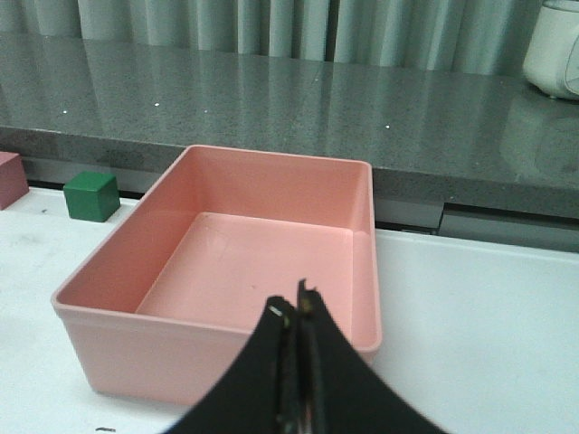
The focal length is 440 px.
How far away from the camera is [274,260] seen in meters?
0.537

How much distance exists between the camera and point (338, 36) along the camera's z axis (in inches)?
43.24

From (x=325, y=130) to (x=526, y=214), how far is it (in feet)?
0.989

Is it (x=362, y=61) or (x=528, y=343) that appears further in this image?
(x=362, y=61)

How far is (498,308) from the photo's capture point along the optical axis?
19.29 inches

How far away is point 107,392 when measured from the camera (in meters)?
0.369

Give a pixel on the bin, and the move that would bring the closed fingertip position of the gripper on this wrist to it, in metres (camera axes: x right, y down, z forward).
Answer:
(218, 347), offset (-0.051, 0.068, 0.199)

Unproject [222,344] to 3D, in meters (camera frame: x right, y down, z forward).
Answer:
(-0.045, 0.097, 0.313)

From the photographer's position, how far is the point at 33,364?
0.395 metres

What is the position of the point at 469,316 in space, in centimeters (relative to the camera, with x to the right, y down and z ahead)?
(19.5, 11.7, 47.6)

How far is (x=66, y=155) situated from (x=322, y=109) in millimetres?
411

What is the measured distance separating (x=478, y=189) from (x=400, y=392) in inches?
11.47

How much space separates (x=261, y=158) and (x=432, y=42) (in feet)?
2.340

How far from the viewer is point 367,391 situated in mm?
71

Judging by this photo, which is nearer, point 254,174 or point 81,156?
point 254,174

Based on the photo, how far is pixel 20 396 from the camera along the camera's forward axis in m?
0.367

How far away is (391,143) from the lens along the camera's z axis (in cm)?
65.5
